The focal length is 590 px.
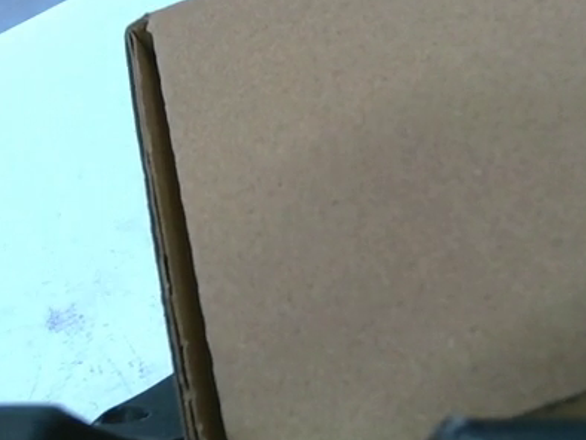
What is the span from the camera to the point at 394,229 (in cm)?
6.5

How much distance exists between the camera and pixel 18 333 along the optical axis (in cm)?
29.4

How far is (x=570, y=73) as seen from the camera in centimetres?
6.9

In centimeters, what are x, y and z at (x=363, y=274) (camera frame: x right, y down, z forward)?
(0.8, 0.6, 6.4)

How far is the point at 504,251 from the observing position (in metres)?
0.062

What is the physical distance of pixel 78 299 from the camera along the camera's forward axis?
0.967ft

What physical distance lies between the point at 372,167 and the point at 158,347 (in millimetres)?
219

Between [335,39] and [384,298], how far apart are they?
0.117 ft

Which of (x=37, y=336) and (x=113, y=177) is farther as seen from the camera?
(x=113, y=177)

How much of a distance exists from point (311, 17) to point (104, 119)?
305mm

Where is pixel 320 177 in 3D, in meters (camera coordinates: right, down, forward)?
(0.003, -0.005, 0.070)

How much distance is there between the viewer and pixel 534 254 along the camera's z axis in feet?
0.200

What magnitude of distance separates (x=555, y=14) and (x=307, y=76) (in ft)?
0.107

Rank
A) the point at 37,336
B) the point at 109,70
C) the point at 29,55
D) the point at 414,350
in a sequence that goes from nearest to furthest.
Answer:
the point at 414,350 < the point at 37,336 < the point at 109,70 < the point at 29,55

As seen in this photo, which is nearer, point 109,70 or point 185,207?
point 185,207

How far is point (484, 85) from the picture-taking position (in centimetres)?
7.0

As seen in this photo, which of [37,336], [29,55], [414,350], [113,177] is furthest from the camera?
[29,55]

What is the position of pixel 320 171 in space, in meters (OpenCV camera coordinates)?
(0.003, -0.006, 0.070)

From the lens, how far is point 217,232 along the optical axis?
0.070 m

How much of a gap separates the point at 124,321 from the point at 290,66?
0.227 metres

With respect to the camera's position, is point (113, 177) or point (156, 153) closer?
point (156, 153)

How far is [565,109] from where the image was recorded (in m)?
0.067
